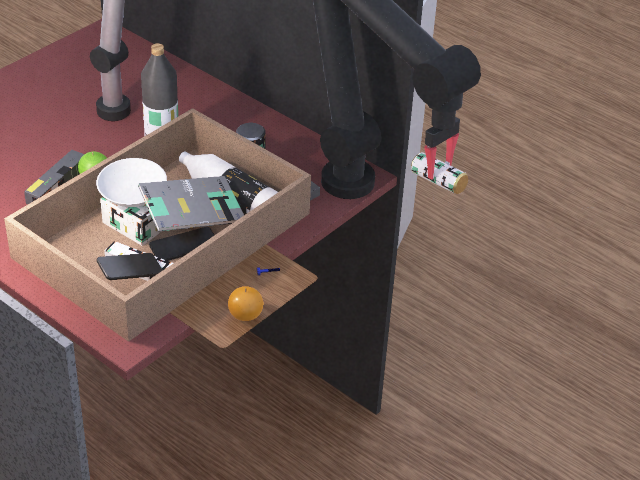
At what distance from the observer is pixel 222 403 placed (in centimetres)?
386.2

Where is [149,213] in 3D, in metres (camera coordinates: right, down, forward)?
(-0.399, -0.062, 2.993)

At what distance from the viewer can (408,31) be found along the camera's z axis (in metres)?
2.81

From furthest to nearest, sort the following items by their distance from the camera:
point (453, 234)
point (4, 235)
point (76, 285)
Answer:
point (453, 234)
point (4, 235)
point (76, 285)

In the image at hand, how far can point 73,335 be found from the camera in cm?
280.3

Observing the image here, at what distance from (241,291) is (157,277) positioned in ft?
0.62

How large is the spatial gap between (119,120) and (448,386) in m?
1.33

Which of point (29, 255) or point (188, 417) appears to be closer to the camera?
point (29, 255)

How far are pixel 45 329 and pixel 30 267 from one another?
433 mm

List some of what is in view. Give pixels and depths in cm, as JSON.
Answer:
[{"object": "phone", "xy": [129, 266], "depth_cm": 284.6}, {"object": "can", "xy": [440, 174], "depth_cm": 293.2}]

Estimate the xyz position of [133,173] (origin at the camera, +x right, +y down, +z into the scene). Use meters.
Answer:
(-0.448, -0.160, 3.074)

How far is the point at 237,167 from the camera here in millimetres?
3223

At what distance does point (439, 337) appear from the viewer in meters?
4.11

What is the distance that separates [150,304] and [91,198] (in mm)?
424

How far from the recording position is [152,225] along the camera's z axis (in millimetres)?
3018

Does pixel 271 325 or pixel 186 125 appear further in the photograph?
pixel 271 325

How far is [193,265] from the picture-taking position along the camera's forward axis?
2.85 meters

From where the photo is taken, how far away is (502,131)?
497.9 cm
